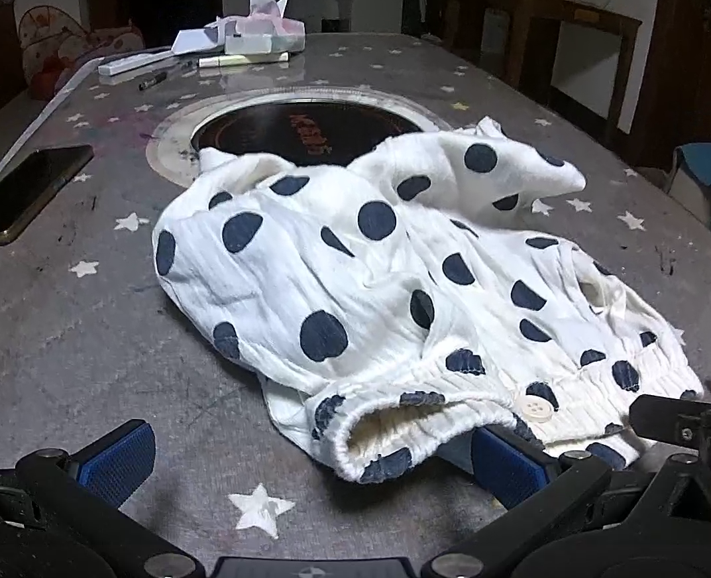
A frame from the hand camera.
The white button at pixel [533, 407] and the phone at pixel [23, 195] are 41 cm apart.
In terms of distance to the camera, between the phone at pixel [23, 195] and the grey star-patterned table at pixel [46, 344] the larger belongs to the phone.
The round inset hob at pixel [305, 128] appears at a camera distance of 50 cm.
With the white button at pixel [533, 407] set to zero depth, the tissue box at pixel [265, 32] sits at 49 cm.
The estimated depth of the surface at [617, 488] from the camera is 9 cm.
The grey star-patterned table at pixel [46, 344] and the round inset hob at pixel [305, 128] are 35 cm apart.
